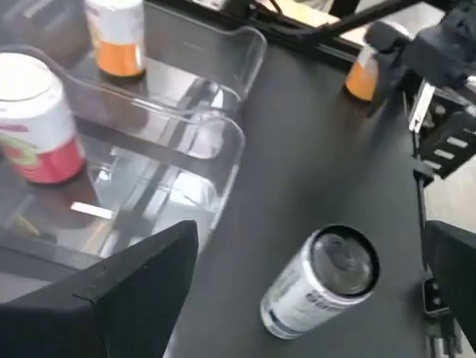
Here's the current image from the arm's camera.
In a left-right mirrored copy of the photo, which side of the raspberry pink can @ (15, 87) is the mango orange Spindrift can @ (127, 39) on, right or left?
Left.

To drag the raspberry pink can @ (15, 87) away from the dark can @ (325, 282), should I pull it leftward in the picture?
Yes.

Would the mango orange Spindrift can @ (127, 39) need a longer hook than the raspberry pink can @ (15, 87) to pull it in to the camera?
Yes.

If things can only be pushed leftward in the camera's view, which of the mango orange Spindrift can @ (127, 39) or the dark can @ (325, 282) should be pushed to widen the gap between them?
The mango orange Spindrift can.

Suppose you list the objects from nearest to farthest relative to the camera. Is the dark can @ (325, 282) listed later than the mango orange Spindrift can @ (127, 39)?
No.

